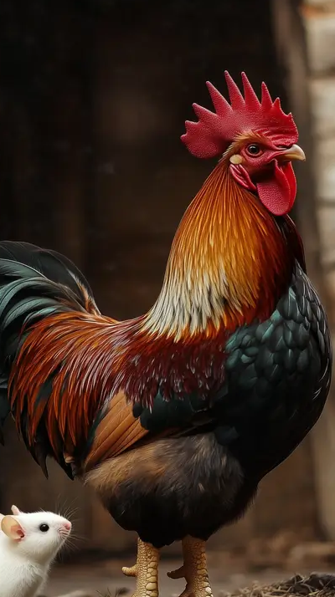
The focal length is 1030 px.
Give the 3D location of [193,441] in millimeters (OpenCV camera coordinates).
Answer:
(82, 444, 3209)

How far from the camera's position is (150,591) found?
133 inches

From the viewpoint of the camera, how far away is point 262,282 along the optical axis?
3.29 meters

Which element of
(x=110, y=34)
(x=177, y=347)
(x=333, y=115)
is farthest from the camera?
(x=110, y=34)

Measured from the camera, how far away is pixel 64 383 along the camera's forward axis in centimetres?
358

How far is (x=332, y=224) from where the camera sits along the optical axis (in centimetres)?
591

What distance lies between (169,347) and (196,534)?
63 centimetres

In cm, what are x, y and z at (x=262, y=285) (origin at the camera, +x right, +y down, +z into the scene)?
(30, -4, 329)

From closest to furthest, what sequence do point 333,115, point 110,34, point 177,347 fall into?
1. point 177,347
2. point 333,115
3. point 110,34

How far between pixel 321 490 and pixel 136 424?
120 inches

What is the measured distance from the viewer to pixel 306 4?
598 centimetres

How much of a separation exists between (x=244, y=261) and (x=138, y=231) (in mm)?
3678

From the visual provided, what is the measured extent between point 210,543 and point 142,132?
2768 millimetres

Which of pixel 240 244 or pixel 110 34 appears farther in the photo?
pixel 110 34

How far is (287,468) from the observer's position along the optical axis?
6.65 meters

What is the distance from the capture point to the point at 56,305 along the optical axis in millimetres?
3886

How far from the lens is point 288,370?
10.3ft

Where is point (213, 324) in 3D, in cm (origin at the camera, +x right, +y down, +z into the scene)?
(15, 8, 329)

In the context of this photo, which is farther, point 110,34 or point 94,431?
point 110,34

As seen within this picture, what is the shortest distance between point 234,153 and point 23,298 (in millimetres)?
976

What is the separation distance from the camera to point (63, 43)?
22.5ft

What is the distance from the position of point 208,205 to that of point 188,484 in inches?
36.1

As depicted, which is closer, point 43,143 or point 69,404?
point 69,404
